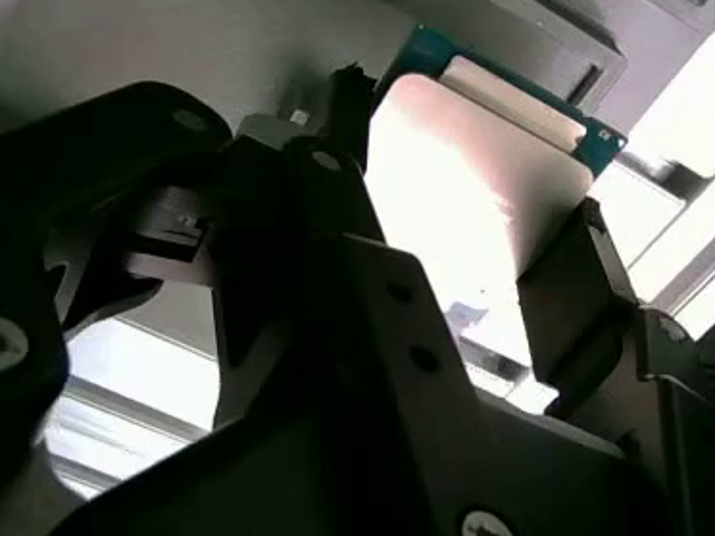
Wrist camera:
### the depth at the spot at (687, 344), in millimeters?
118 mm

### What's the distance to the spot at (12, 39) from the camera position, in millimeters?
179 mm

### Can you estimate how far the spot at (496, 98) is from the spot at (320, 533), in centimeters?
9 cm

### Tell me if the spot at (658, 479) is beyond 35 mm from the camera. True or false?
true

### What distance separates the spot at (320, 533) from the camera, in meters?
0.07 m

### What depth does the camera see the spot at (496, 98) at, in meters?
0.14 m

